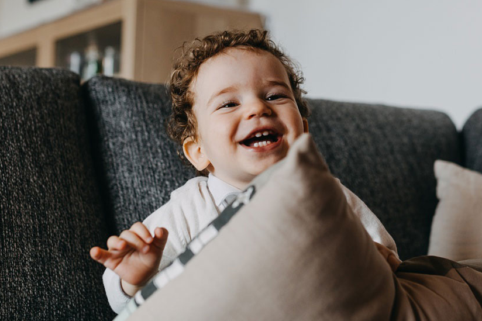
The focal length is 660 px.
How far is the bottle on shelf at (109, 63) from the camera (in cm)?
277.5
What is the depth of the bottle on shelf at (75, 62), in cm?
300.2
